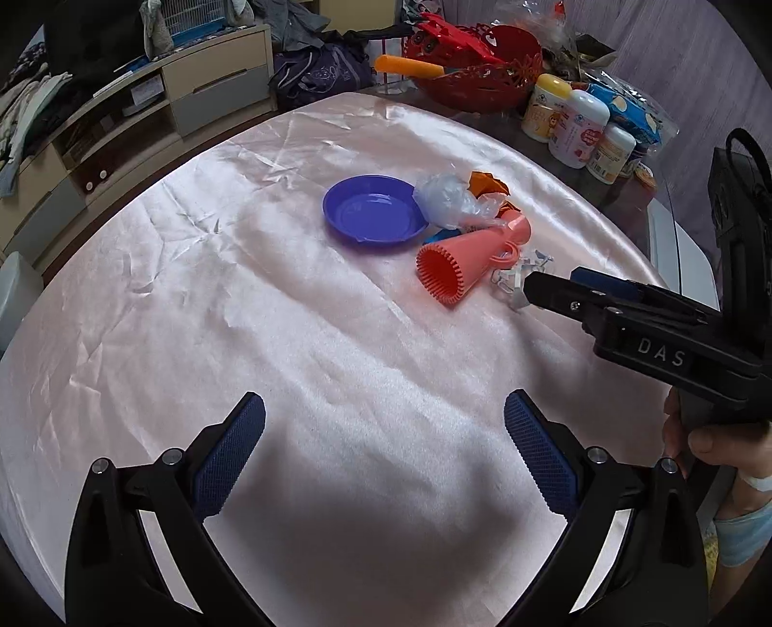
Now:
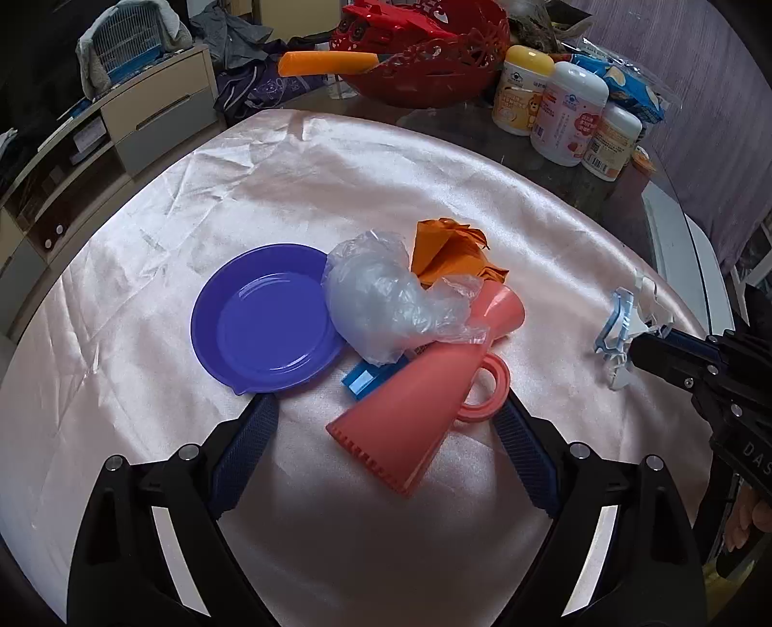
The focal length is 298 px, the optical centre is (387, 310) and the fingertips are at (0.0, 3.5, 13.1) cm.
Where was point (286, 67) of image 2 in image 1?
[381, 65]
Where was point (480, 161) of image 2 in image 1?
[508, 150]
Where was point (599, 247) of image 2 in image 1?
[582, 211]
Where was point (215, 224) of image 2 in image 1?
[326, 158]
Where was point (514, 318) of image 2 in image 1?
[524, 233]
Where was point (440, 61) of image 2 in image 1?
[488, 79]
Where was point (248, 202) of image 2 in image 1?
[351, 149]
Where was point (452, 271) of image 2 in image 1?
[489, 194]
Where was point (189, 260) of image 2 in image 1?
[307, 175]
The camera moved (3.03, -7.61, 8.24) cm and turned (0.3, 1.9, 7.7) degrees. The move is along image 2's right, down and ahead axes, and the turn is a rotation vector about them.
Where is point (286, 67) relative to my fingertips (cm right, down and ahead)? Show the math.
Same point in image 1: (381, 65)
Lens distortion: too large to triangulate
Estimated depth ≈ 17.0 cm
Right of the camera ≈ -8.1 cm
Down from the camera ≈ -19.7 cm
Offset = (right, down, depth) - fingertips = (-8.1, -19.7, 17.0) - (0.0, 3.5, 13.1) = (-8.1, -23.2, 3.9) cm
Would closing now pinch that exact spot? no
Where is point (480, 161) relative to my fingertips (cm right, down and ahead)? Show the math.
Same point in image 1: (508, 150)
Lens distortion: too large to triangulate
Estimated depth ≈ 17.5 cm
Right of the camera ≈ 6.3 cm
Down from the camera ≈ -10.0 cm
Offset = (right, down, depth) - fingertips = (6.3, -10.0, 17.5) - (0.0, 3.5, 13.1) = (6.3, -13.5, 4.4) cm
Would closing now pinch that exact spot? no
